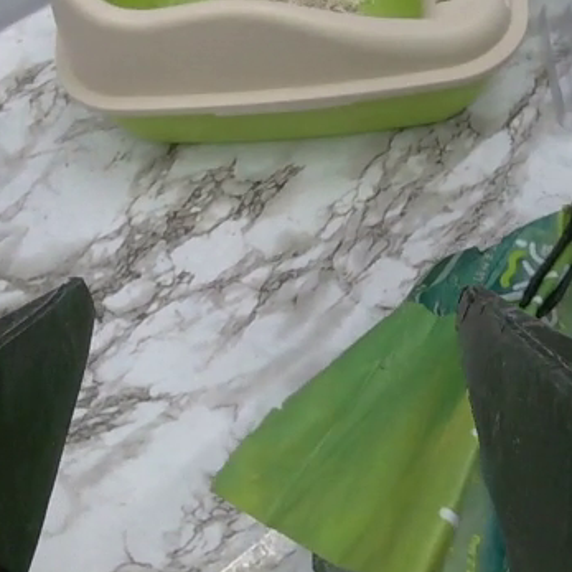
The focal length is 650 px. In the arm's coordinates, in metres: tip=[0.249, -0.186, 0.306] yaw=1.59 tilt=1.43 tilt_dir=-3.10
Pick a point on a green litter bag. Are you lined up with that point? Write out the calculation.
Green litter bag: at (363, 470)
Where the gripper would land if it went straight down: (322, 438)
Gap right in the image ≈ 0.017 m
Gap up in the image ≈ -0.016 m
Image right, in the arm's axes = (cos(yaw), sin(yaw)) = (cos(1.59), sin(1.59)) = (-0.019, 1.000)
Image up, in the arm's axes = (-sin(yaw), cos(yaw)) = (-1.000, -0.019)
Move = gap right × image right + gap up × image up = 0.017 × (-0.019, 1.000) + (-0.016) × (-1.000, -0.019) = (0.016, 0.017) m
Goal = tip + move = (0.249, -0.186) + (0.016, 0.017) = (0.265, -0.169) m
Length of the move = √(0.016² + 0.017²) = 0.023 m
Lined up (within 0.02 m)? 0.023 ≥ 0.02, so no
